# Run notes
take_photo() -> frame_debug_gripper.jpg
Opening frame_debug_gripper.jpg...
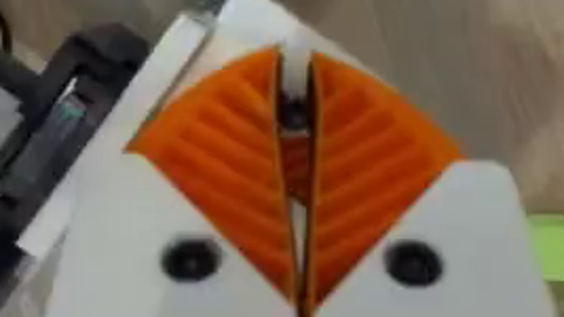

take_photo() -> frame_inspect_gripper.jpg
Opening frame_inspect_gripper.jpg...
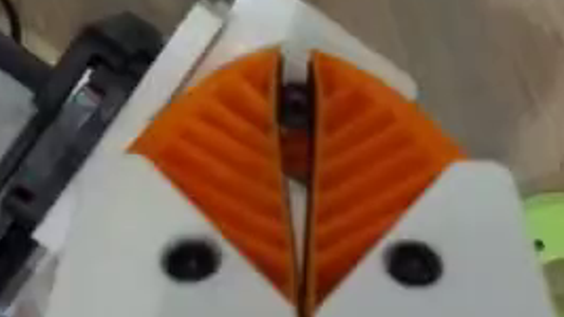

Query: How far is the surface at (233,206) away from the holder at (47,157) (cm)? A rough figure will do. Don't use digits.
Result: Five centimetres
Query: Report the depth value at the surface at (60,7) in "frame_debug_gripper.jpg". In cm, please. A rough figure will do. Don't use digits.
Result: Thirty-eight centimetres
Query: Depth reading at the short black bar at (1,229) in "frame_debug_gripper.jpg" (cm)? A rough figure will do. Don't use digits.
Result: Twenty centimetres
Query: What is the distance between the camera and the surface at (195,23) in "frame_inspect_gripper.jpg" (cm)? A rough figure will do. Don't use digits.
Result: Nineteen centimetres
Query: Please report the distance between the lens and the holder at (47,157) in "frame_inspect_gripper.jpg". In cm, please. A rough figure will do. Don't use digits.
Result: Nineteen centimetres
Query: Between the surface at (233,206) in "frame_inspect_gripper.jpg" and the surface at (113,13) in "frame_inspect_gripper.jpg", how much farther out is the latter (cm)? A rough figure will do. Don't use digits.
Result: Twenty-one centimetres
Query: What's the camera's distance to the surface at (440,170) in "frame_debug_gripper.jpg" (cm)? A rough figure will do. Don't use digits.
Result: Fourteen centimetres
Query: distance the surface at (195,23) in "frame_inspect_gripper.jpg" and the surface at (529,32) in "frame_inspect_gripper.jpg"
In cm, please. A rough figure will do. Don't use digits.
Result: Twenty-one centimetres
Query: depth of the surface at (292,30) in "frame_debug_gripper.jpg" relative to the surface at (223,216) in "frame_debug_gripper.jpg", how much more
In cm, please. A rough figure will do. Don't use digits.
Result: Eight centimetres
